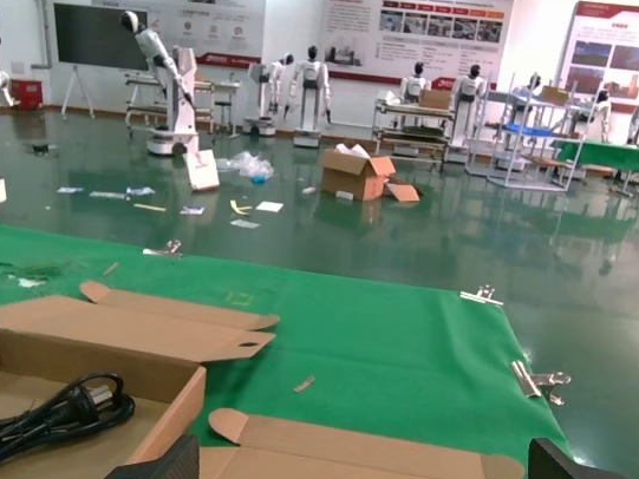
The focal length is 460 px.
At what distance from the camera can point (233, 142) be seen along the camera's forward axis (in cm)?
666.1

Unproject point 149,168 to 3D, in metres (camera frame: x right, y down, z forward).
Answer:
(-1.810, -0.759, 5.010)

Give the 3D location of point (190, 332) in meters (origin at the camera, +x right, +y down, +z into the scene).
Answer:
(-0.164, 0.119, 0.594)

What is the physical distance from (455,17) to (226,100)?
138.24 inches

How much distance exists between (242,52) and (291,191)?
3348 millimetres

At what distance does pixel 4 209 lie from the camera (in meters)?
3.380

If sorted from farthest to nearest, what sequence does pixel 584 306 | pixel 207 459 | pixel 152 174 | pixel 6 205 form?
pixel 152 174 > pixel 6 205 > pixel 584 306 > pixel 207 459

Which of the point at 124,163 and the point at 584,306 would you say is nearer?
the point at 584,306

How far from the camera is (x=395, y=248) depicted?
10.883ft

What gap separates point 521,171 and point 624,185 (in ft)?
4.575

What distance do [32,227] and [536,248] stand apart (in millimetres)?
3656

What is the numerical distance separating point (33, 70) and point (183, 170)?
375.1cm

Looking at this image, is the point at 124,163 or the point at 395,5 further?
the point at 395,5

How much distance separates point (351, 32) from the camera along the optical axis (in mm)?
6647

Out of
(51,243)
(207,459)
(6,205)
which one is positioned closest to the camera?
(207,459)

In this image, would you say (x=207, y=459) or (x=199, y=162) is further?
(x=199, y=162)

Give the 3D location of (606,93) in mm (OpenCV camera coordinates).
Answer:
(3800, -1933, 5984)

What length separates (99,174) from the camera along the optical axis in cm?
456.9

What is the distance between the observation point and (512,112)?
622.1 cm

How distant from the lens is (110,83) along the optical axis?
7171 millimetres

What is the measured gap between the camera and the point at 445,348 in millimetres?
656

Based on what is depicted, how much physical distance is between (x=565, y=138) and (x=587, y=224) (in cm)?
160.2

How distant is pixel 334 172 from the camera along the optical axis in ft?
14.570
